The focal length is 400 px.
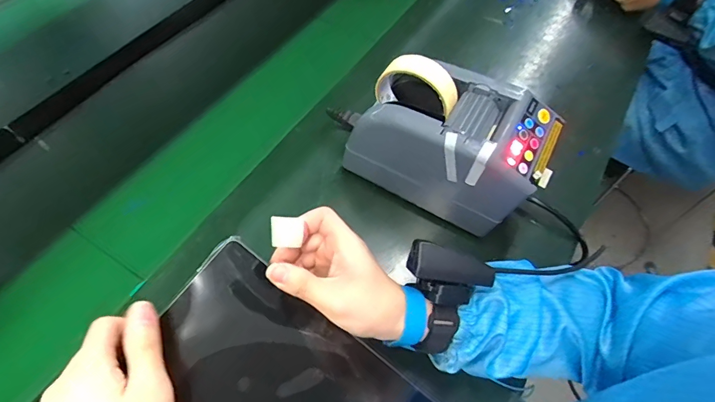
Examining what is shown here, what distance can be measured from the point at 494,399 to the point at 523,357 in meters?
0.073

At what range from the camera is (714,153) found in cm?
79.3

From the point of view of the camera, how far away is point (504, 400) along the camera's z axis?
1.268ft

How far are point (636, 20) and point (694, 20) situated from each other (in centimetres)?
7.9

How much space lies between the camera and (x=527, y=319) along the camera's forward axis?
34.8 cm

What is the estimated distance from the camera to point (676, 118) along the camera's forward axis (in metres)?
0.764

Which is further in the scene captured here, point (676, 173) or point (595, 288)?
point (676, 173)

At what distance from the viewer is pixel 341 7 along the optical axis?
699mm

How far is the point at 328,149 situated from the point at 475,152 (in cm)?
22.7

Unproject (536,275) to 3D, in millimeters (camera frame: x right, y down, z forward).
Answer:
(165, 69, 368)

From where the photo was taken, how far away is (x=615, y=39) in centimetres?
68.6

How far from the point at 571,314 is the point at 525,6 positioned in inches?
24.53

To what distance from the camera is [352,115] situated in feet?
1.658

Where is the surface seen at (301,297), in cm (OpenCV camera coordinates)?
(-4.4, 7.6, 31.7)

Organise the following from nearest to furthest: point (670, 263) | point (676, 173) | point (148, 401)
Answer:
point (148, 401)
point (676, 173)
point (670, 263)

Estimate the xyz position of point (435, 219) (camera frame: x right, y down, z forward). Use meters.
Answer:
(0.095, 0.022, 0.490)

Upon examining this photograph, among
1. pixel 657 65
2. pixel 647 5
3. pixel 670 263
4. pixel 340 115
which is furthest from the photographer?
pixel 670 263

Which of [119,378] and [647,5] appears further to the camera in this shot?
[647,5]

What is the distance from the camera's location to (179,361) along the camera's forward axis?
32.7cm

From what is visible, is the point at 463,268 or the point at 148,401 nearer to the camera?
the point at 148,401

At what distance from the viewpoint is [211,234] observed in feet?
1.559

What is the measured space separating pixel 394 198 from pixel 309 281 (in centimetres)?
22.0

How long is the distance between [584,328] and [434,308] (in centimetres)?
13.9
